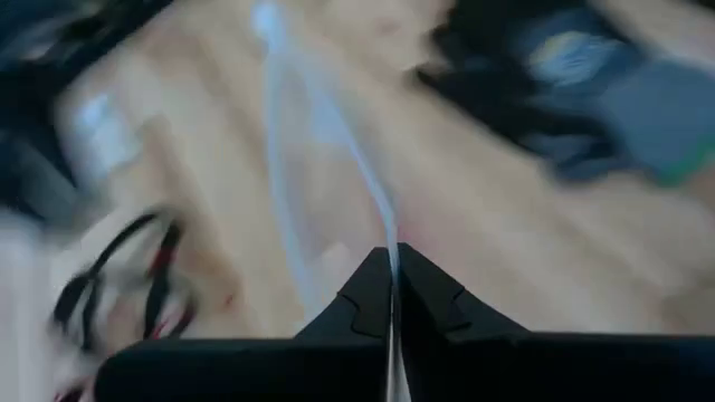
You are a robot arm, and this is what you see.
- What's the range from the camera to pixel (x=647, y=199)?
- 22.5 cm
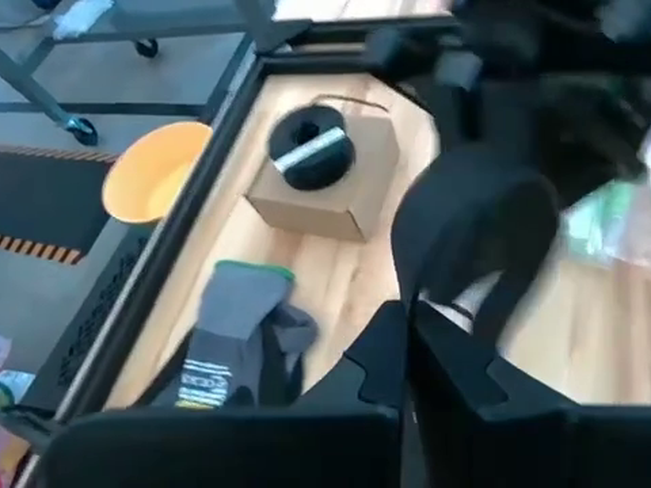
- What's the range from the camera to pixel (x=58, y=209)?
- 195.1 cm
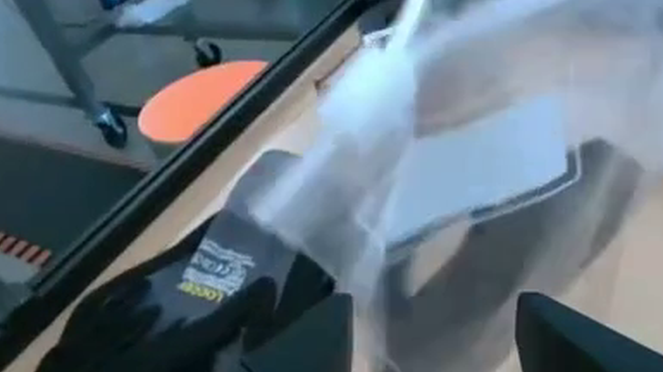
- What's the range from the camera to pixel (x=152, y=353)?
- 29.2 cm
